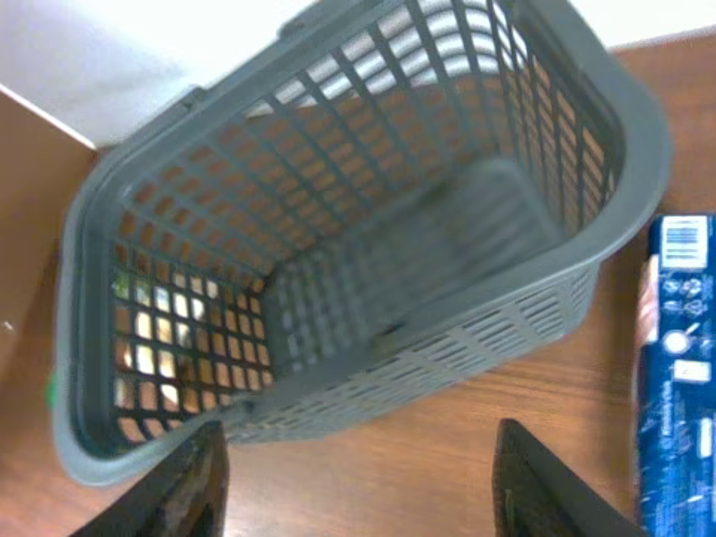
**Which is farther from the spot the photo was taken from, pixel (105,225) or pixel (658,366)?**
pixel (105,225)

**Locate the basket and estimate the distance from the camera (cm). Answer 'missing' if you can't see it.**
(70,403), 36cm

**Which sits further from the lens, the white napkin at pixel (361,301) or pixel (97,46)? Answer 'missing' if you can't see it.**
missing

